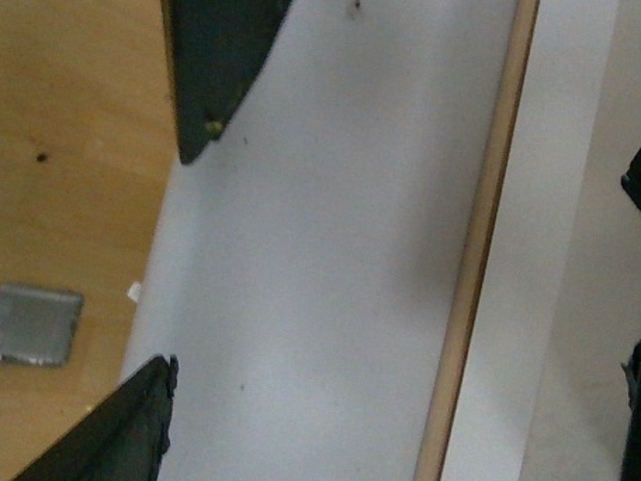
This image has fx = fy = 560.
camera depth of the white table @ (307,239):
9.8 inches
farther object (the point at (343,203) | the point at (481,27)):
the point at (481,27)
the point at (170,255) z-depth:
8.4 inches
more remote of the point at (228,411) and the point at (409,280):
the point at (409,280)
estimated 3D distance, the point at (481,27) to the white table @ (307,239):
6.3 inches
